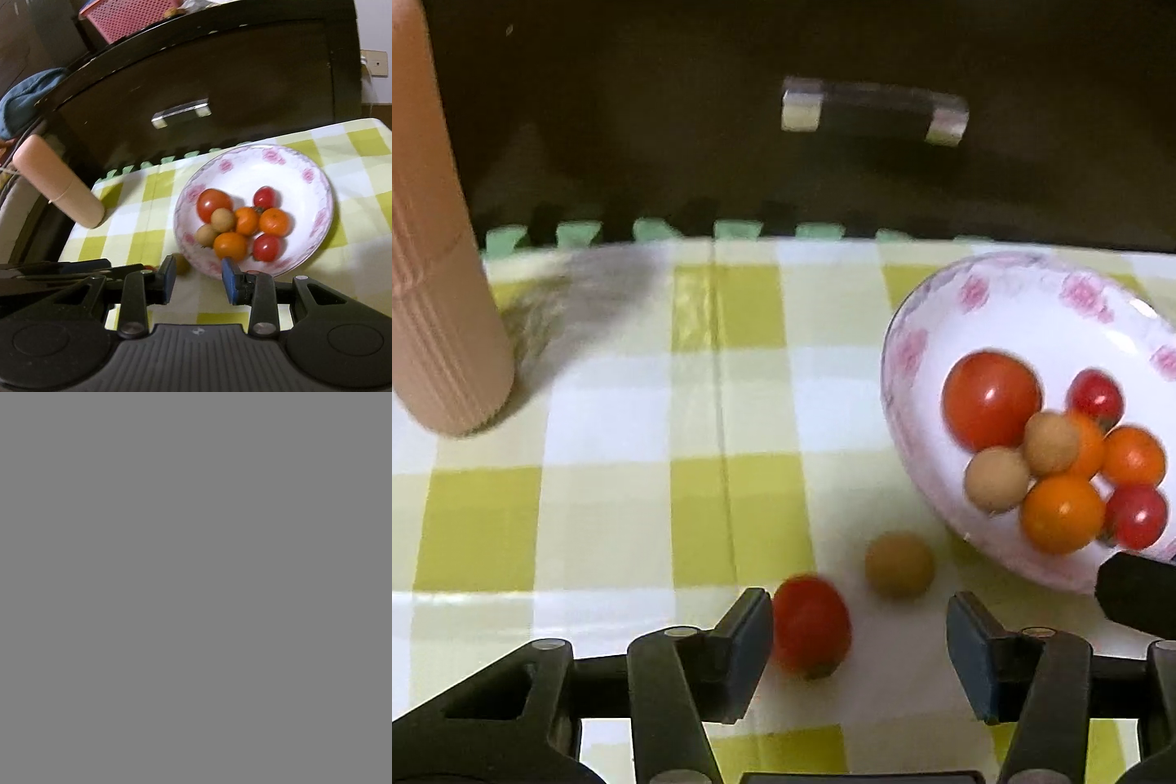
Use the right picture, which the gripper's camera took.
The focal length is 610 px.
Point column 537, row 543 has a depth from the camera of 22.7 cm.
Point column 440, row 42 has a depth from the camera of 23.7 cm.
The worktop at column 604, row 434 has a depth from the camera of 25.9 cm.
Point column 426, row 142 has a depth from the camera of 15.8 cm.
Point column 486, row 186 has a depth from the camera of 31.0 cm.
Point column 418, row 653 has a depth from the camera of 19.2 cm.
